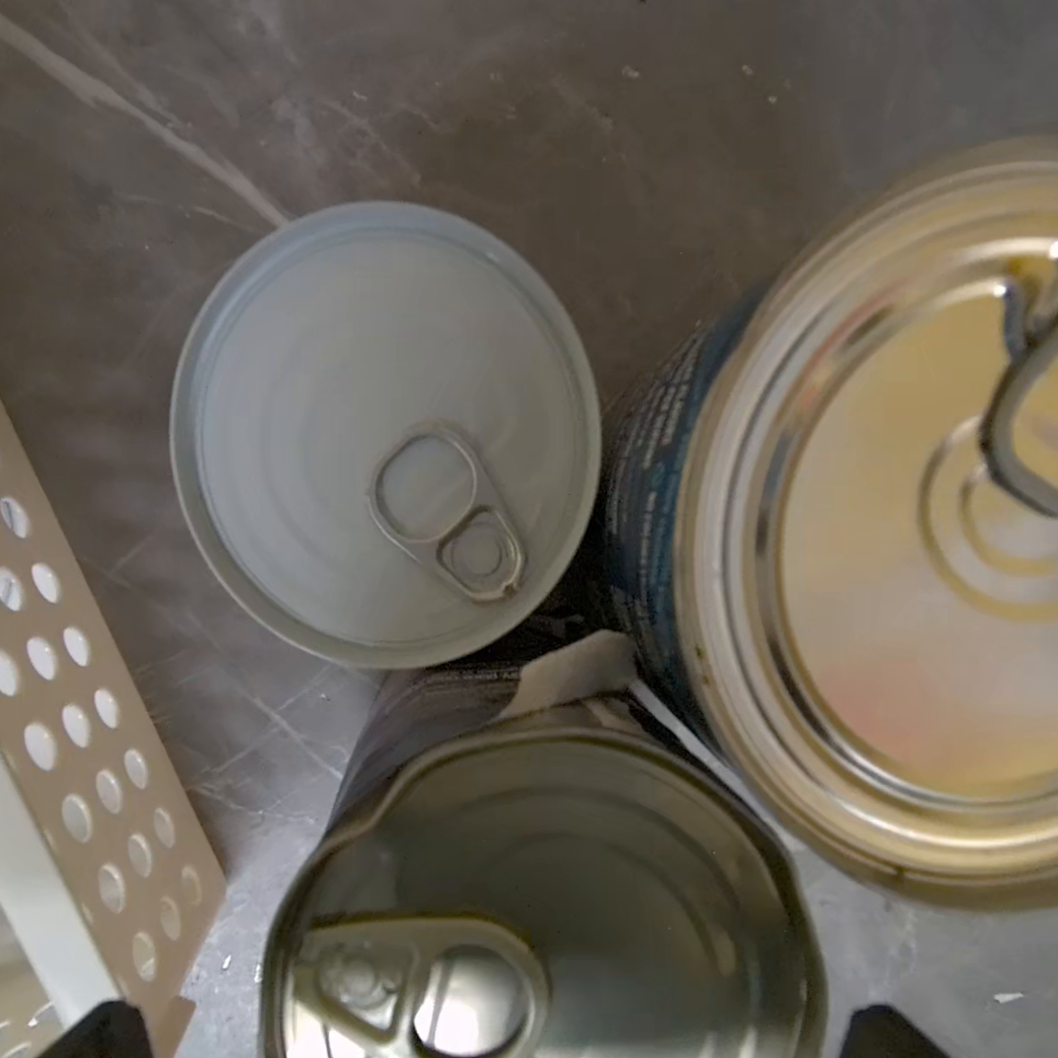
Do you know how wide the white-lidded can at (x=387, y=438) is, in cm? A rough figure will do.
Around 8 cm, I'd say.
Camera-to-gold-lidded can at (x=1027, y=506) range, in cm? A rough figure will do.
That's 9 cm.
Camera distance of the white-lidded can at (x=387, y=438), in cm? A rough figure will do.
Around 13 cm.
